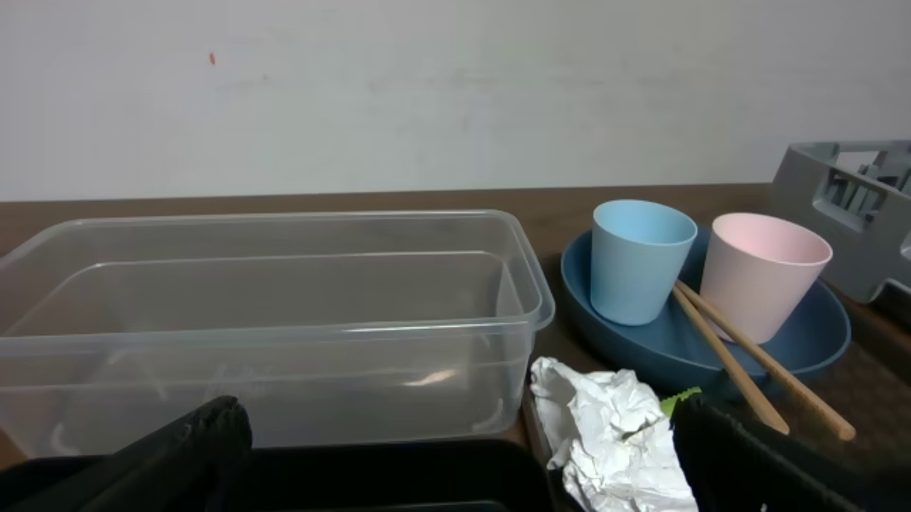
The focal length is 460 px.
Operator: Measure how far the tissue near 612,425 is from the gripper's fingertips.
Options: 0.110 m | 0.181 m
Robot: 0.181 m
Operator: Please find the distance between the tub near 271,313 and the gripper's fingertips.
Options: 0.439 m | 0.302 m
Robot: 0.302 m
